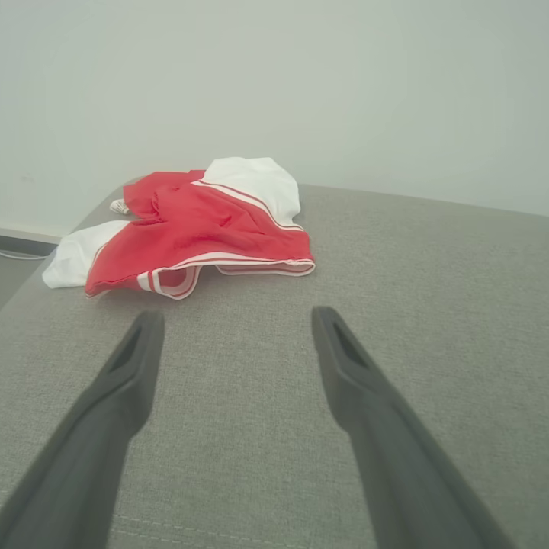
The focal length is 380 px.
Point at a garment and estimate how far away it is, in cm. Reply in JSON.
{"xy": [200, 228], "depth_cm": 32.6}
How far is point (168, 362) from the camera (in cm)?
28.0
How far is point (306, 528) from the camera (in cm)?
21.8
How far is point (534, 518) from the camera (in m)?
0.223
